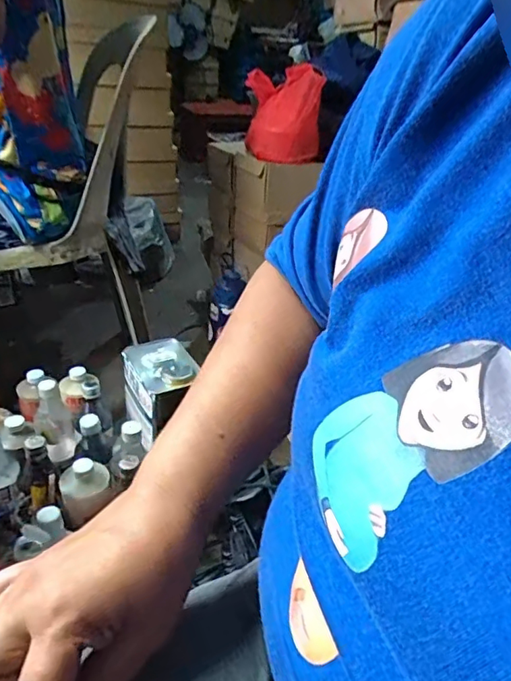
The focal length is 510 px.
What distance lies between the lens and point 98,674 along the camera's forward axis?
0.239 m

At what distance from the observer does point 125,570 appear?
9.80 inches

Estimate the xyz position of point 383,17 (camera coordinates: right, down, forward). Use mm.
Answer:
(277, -699, 1112)

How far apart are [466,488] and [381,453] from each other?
29mm

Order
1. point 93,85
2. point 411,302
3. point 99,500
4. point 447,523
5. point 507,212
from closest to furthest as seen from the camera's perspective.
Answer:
point 447,523, point 507,212, point 411,302, point 99,500, point 93,85

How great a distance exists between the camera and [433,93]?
187 mm

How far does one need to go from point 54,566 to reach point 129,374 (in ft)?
2.231

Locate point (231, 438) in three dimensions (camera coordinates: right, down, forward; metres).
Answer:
(-0.014, 0.058, 0.301)

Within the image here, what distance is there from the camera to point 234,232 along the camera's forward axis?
48.29 inches

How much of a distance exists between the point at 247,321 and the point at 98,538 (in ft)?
0.516

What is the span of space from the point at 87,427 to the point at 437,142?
75.0cm

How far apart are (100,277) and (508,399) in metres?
1.560

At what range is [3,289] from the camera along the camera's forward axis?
4.882 ft

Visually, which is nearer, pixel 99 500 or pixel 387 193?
pixel 387 193

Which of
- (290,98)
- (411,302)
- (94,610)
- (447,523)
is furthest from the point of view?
(290,98)

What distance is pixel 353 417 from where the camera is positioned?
181 millimetres

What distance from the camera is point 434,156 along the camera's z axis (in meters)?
0.197

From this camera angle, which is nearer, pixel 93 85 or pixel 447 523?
pixel 447 523

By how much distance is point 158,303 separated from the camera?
1598 mm

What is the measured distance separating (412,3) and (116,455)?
42.17 inches

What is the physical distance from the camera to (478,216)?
0.178 metres

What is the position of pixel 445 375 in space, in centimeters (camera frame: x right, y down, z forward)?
(6.2, 1.2, 16.8)

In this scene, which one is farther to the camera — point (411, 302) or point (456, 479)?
point (411, 302)
